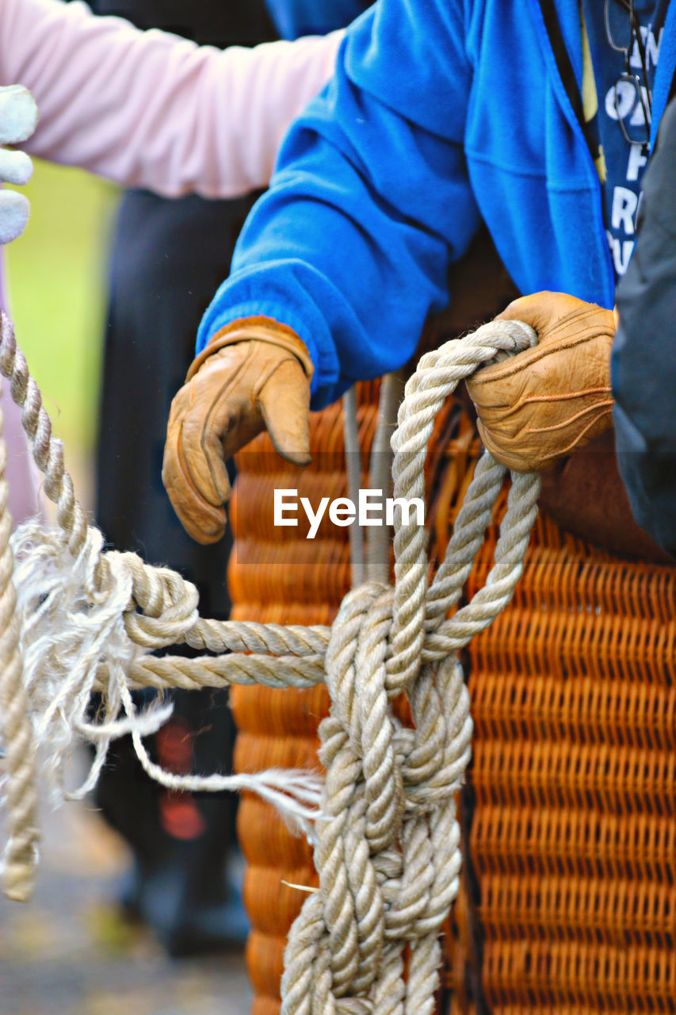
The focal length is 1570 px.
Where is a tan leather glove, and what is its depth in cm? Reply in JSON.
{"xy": [234, 415], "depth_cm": 125.2}
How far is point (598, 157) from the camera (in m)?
1.347
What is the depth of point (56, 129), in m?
1.707
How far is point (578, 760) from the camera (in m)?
1.405
